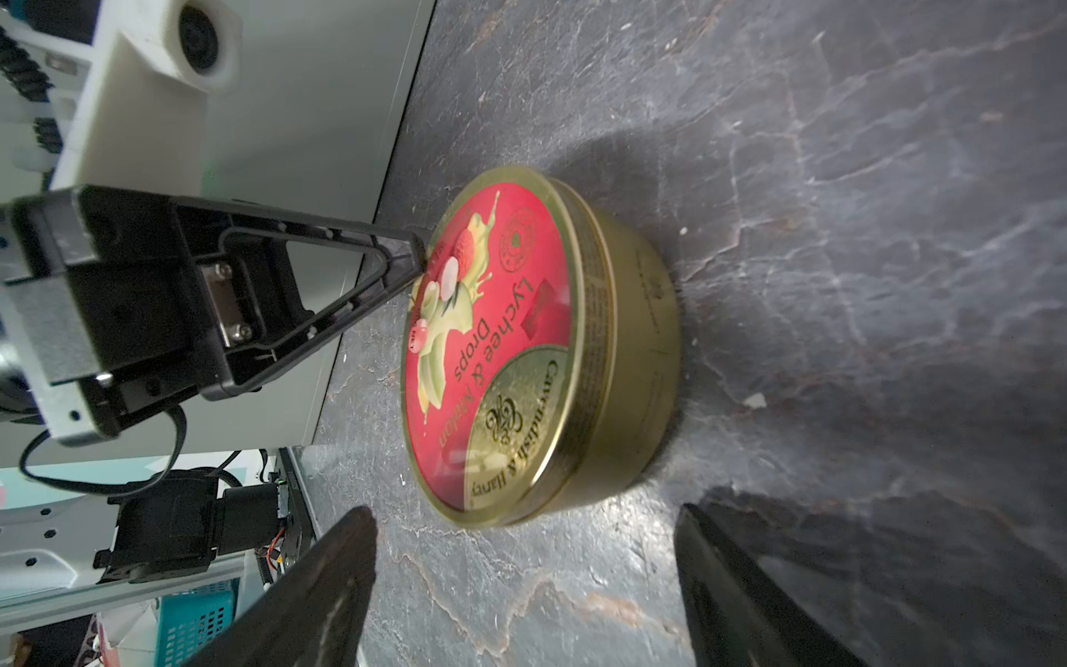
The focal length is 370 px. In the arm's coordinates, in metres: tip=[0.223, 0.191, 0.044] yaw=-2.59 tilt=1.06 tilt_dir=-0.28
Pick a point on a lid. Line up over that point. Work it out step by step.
Lid: pixel (490, 364)
Where the gripper would land: (608, 508)
Error right in the picture ≈ -0.006 m
Error up in the picture ≈ 0.040 m
Picture right, in the arm's axes = (cos(yaw), sin(yaw)) = (cos(-2.59), sin(-2.59)) = (-0.852, -0.524)
Picture up, in the arm's axes = (-sin(yaw), cos(yaw)) = (0.524, -0.852)
Move = error right · picture right + error up · picture up = -0.006 · (-0.852, -0.524) + 0.040 · (0.524, -0.852) = (0.026, -0.031) m
Goal = tip + move = (0.223, 0.191) + (0.026, -0.031) = (0.249, 0.160) m
Length of the move = √(0.026² + (-0.031)²) = 0.040 m
Lined up before the move (within 0.02 m)? 0.040 ≥ 0.02, so no
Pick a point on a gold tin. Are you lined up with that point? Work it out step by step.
Gold tin: pixel (564, 290)
Where the gripper would land: (608, 508)
Error right in the picture ≈ 0.023 m, after correcting for the viewing angle (in raw pixels, the point is left of the landing spot)
Error up in the picture ≈ 0.053 m
Picture right, in the arm's axes = (cos(yaw), sin(yaw)) = (cos(-2.59), sin(-2.59)) = (-0.852, -0.524)
Picture up, in the arm's axes = (-sin(yaw), cos(yaw)) = (0.524, -0.852)
Move = error right · picture right + error up · picture up = 0.023 · (-0.852, -0.524) + 0.053 · (0.524, -0.852) = (0.008, -0.057) m
Goal = tip + move = (0.223, 0.191) + (0.008, -0.057) = (0.231, 0.134) m
Length of the move = √(0.008² + (-0.057)²) = 0.058 m
Lined up (within 0.02 m)? 0.058 ≥ 0.02, so no
